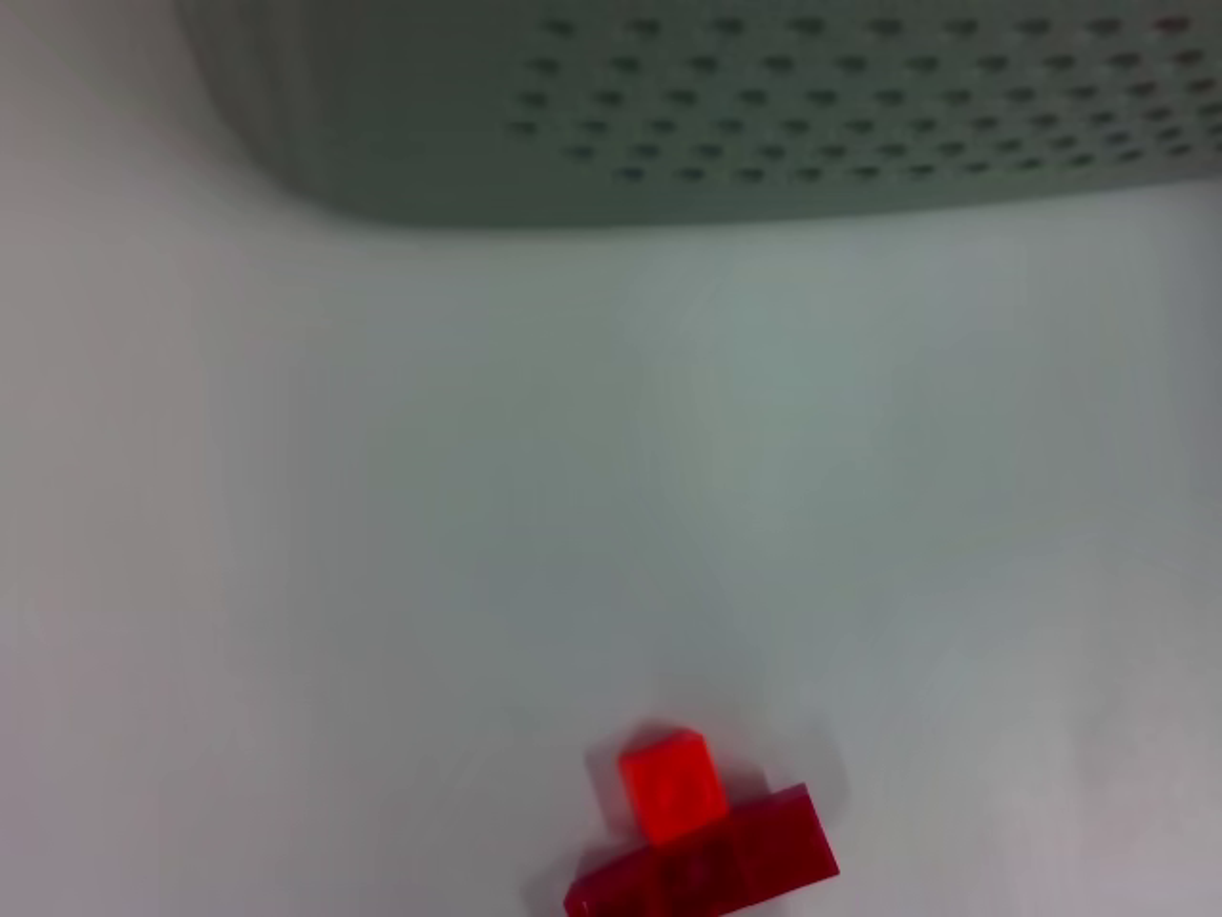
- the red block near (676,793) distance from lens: 0.21 m
